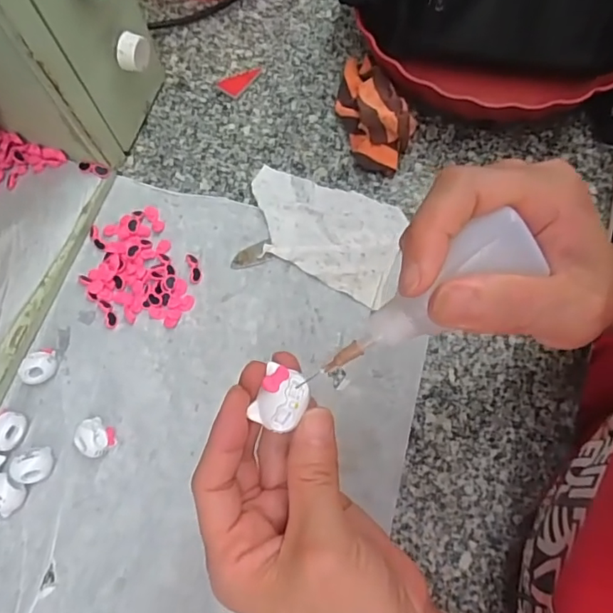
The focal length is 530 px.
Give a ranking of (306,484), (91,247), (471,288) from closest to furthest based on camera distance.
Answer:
(471,288) < (306,484) < (91,247)

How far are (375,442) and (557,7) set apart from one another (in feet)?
1.223

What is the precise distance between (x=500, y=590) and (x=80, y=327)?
13.40 inches

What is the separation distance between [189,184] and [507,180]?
308 millimetres

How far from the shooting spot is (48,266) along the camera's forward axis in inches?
15.60

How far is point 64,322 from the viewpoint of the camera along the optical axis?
1.299ft

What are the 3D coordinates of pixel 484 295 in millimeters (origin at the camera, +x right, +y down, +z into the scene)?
(60, -4, 179)

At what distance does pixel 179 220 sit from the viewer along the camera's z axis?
42.3cm

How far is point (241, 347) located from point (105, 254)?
0.127m

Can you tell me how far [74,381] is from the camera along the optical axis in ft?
1.251

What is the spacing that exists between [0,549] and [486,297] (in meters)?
0.355

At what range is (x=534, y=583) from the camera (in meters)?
0.267

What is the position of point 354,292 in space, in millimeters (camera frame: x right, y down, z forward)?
(36, -11, 400)

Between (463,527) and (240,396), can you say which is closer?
(240,396)

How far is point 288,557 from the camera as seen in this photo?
0.197m

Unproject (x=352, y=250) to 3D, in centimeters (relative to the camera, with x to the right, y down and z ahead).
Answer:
(3.6, -4.3, 41.0)

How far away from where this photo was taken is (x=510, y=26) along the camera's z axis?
1.409 ft

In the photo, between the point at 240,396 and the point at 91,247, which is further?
the point at 91,247

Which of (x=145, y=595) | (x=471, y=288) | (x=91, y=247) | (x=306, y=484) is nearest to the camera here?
(x=471, y=288)

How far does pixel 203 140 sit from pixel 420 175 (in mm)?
184

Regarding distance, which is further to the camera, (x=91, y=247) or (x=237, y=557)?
(x=91, y=247)

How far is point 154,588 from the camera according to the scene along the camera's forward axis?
0.338m

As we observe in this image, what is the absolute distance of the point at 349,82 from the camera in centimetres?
45.3
